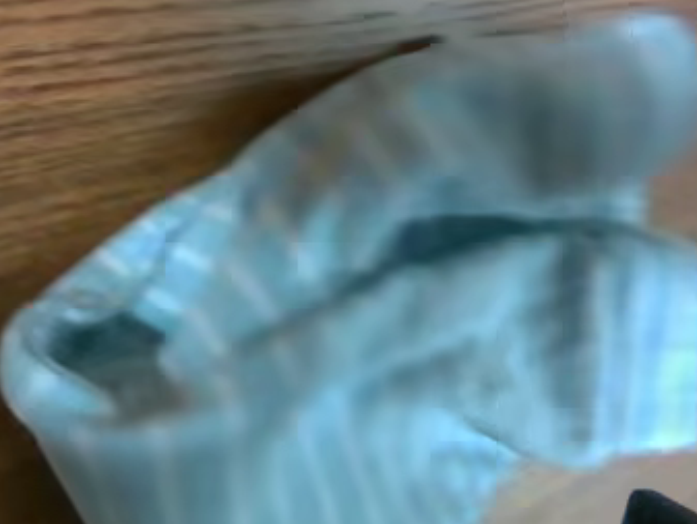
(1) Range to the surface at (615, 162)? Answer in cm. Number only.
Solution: 13.5
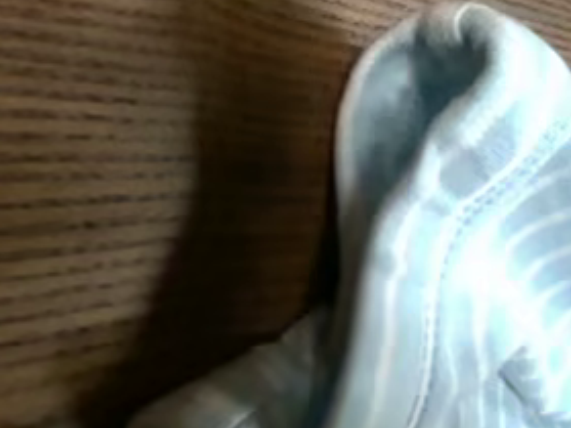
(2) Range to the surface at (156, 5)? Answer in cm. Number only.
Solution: 9.2
